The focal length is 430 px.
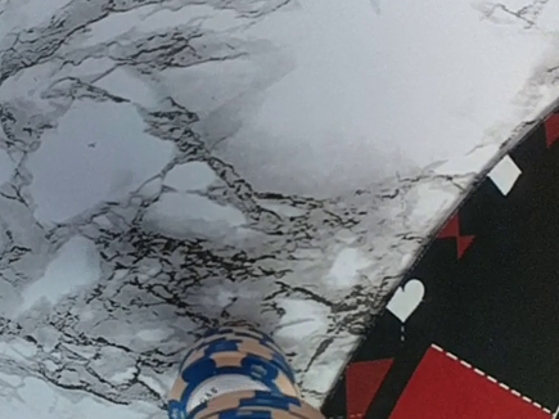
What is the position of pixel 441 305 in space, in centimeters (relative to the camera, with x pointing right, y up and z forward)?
(5.9, -3.4, 14.7)

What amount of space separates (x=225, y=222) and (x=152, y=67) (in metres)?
0.060

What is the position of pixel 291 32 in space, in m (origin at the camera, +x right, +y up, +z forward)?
(0.005, 0.061, 0.142)

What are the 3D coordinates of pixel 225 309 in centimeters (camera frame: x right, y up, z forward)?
(-1.9, -3.4, 14.7)

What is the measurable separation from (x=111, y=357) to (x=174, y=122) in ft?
0.293

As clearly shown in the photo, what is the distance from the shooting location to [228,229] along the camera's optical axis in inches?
5.73

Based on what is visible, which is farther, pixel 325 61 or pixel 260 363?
pixel 325 61

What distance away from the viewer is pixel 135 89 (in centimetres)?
14.2

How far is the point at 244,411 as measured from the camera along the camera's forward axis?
0.076 metres

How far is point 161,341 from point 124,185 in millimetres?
57

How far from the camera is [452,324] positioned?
14.7 cm

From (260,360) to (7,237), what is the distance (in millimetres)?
107

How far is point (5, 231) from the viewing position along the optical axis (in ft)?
0.470

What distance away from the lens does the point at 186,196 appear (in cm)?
14.4

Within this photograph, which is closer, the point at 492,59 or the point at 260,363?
the point at 260,363

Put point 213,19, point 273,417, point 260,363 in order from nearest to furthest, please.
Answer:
point 273,417
point 260,363
point 213,19

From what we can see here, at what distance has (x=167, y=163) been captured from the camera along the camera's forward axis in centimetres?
14.4

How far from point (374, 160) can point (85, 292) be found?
113mm

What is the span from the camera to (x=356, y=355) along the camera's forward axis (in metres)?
0.147

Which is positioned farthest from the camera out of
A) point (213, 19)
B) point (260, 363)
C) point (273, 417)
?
point (213, 19)

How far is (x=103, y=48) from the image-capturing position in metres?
0.141

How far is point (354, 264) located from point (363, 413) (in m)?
0.057
